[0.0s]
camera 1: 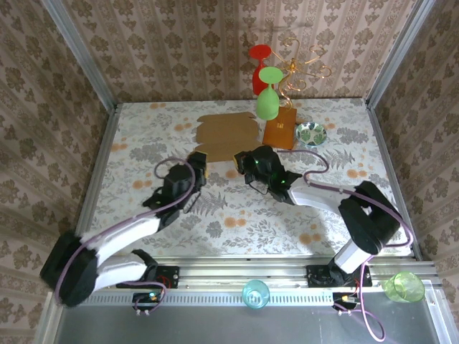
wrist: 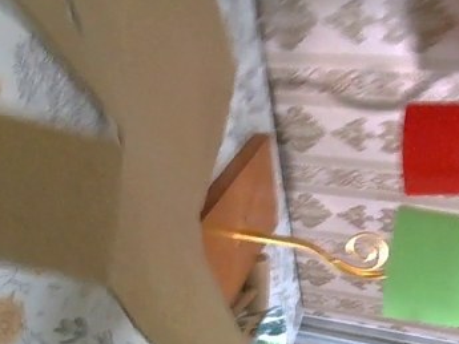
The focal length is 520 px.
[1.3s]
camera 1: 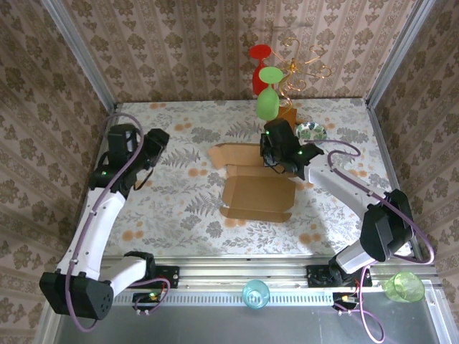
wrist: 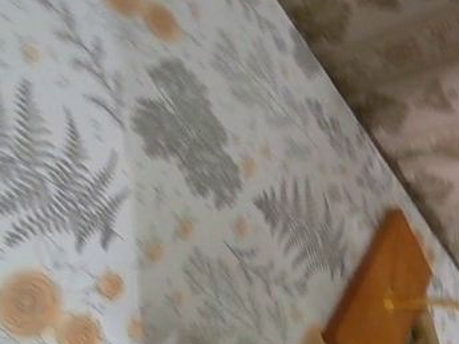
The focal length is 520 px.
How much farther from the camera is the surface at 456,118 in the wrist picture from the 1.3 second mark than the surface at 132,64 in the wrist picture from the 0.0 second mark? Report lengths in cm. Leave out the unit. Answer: 24.5
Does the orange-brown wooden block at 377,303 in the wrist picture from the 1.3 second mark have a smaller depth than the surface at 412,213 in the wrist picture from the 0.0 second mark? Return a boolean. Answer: False
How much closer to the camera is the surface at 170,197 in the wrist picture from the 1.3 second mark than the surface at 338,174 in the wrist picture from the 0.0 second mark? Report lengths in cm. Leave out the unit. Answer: 25.0
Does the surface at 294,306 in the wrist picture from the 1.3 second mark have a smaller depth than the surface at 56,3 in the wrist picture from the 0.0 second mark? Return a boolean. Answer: False
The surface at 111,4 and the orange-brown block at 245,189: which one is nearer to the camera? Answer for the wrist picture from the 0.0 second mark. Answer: surface at 111,4
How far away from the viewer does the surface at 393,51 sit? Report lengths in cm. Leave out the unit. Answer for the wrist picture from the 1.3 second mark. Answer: 55.4
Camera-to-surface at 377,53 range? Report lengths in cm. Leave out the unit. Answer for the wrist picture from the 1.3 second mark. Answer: 56.6
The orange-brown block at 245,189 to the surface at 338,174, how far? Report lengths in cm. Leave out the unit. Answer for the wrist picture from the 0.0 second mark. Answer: 19.8
